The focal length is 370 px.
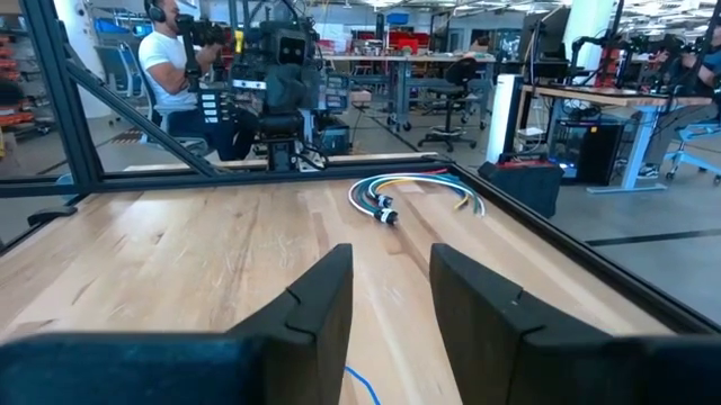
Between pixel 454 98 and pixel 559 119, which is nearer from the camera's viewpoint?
pixel 559 119

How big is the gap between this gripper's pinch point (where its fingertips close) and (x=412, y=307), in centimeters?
29.0

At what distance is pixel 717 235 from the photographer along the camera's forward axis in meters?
2.086

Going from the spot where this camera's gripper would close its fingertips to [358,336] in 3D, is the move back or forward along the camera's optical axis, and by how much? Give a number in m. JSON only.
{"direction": "forward", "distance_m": 0.232}

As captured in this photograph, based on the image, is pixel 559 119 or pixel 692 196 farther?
pixel 559 119

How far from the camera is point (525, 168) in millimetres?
2181

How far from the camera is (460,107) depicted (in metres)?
4.326

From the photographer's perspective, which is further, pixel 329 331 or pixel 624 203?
pixel 624 203

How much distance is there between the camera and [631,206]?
2.462 metres

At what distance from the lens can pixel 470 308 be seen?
0.251 ft

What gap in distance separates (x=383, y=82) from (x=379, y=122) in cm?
47.8

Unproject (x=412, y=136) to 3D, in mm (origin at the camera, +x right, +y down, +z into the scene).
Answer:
(575, -701, 3905)

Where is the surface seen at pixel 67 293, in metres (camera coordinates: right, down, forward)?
(-0.320, 0.100, 0.394)

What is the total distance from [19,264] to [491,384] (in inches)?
22.90

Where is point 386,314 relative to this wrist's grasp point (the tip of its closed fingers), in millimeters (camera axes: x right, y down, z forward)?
(18, 96, 260)

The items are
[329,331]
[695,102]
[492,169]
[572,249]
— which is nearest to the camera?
[329,331]

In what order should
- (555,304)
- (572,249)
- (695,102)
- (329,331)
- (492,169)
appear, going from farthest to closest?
(695,102) → (492,169) → (572,249) → (555,304) → (329,331)

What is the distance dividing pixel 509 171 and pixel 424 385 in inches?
82.01

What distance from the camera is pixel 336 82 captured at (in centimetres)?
58.4

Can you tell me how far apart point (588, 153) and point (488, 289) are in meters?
3.365

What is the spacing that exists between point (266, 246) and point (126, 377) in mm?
470

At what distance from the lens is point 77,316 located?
0.361 meters

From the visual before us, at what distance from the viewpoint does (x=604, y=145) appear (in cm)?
283.9

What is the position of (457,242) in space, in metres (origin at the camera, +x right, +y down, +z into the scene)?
(0.137, 0.056, 0.504)

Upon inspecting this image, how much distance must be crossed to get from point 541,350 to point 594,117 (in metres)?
3.557

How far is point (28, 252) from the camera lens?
47.1 centimetres

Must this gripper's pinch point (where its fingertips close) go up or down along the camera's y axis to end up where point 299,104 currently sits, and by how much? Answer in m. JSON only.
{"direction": "up", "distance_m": 0.159}
